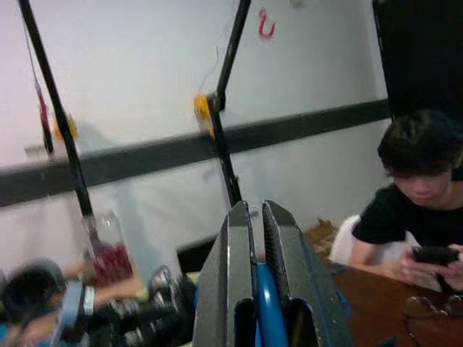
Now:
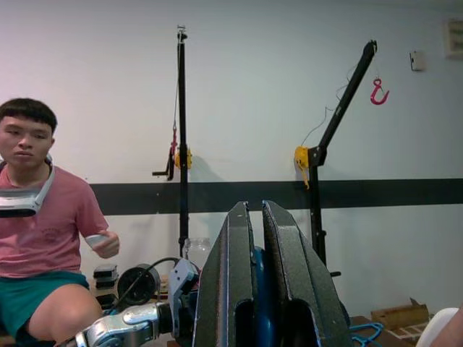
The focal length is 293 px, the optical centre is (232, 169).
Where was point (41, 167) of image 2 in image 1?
out of view
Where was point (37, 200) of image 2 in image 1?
out of view
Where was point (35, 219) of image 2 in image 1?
out of view
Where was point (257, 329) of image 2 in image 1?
on the gripper
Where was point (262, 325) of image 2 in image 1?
on the gripper
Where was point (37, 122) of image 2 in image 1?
out of view
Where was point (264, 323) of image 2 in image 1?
on the gripper
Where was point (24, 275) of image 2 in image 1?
out of view
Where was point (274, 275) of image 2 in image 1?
on the gripper
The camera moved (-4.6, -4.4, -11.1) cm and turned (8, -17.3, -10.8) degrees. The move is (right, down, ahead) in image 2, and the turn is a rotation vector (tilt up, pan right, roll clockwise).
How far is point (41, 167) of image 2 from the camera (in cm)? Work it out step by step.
Match in image 1: out of view, so can't triangulate
Depth by eye ≈ 106.3 cm
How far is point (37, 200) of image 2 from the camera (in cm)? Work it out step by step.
Match in image 1: out of view, so can't triangulate
Depth by eye ≈ 100.9 cm
